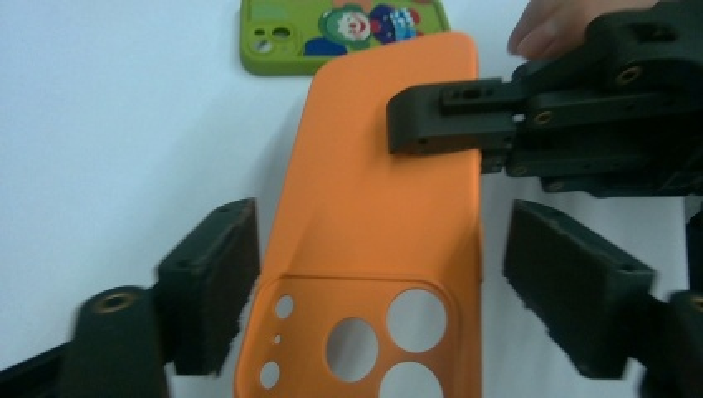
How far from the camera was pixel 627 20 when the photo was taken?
0.092 metres

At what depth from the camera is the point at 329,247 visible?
10.0cm

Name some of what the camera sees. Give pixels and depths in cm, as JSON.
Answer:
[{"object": "orange phone case", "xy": [382, 224], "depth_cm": 9.8}]

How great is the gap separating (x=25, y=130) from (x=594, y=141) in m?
0.274

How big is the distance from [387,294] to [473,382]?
0.028 meters

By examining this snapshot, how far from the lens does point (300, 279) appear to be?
0.321ft

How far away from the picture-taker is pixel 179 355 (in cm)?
6.2

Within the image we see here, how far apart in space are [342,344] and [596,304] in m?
0.123

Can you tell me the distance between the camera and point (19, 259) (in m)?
0.166

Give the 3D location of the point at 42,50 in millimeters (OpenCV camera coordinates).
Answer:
(-193, -93, 223)

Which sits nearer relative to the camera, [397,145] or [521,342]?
[397,145]

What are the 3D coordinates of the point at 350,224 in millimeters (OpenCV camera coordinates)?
(0, 7, 101)

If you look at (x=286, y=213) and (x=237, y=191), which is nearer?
(x=286, y=213)

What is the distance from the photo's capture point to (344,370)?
0.161m

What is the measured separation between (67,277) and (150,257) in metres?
0.036

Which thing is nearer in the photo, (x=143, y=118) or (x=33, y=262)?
(x=33, y=262)

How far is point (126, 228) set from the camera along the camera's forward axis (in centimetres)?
17.9

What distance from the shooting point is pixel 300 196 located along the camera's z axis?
0.113m
